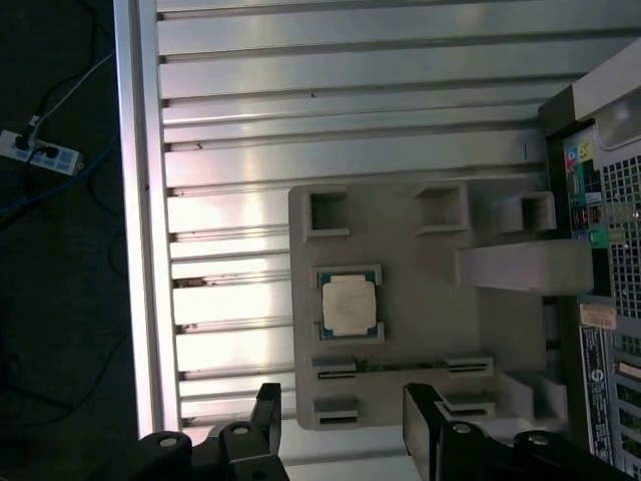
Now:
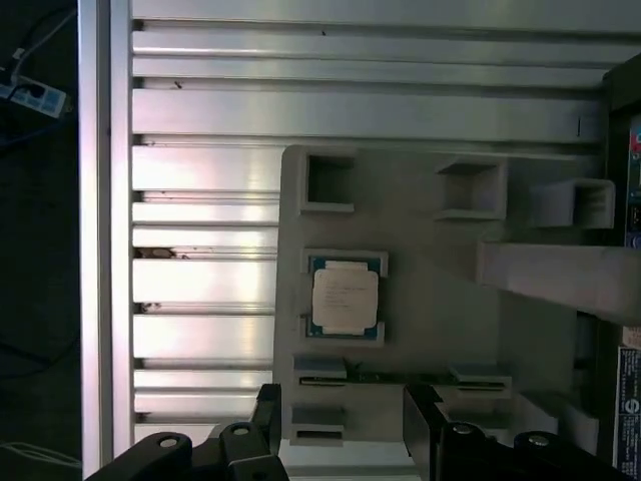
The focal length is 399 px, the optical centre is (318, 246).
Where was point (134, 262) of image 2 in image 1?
[174, 291]
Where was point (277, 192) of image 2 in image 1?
[287, 225]
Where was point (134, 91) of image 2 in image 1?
[166, 154]
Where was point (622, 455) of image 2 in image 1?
[595, 418]
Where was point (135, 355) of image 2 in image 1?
[179, 369]
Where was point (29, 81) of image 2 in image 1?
[45, 144]
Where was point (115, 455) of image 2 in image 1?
hidden
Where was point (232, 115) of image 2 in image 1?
[245, 166]
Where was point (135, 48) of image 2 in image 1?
[165, 121]
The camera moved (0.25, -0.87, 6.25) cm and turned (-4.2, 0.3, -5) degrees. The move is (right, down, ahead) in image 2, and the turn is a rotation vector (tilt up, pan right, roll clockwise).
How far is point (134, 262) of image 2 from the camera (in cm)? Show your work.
Same point in image 1: (174, 291)
Lens distortion: small
Without the rotation = (174, 291) rotated by (4.2, -0.3, 5) degrees = (170, 249)
Shift in x = 170 - 134 = 36 px
Pixels from centre = 170 - 318 = -148 px
Depth = (focal length * move right - pixels from centre * move ahead) / shift = (399 * 0.25 - (-148) * 6.25) / 36 = (99.75 - (-925)) / 36 = 1024.75 / 36 = 28.5 cm
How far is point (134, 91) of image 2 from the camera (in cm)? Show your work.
Same point in image 1: (166, 154)
Lens distortion: small
Without the rotation = (166, 154) rotated by (4.2, -0.3, 5) degrees = (170, 109)
Shift in x = 170 - 134 = 36 px
Pixels from centre = 170 - 318 = -148 px
Depth = (focal length * move right - pixels from centre * move ahead) / shift = (399 * 0.25 - (-148) * 6.25) / 36 = (99.75 - (-925)) / 36 = 1024.75 / 36 = 28.5 cm
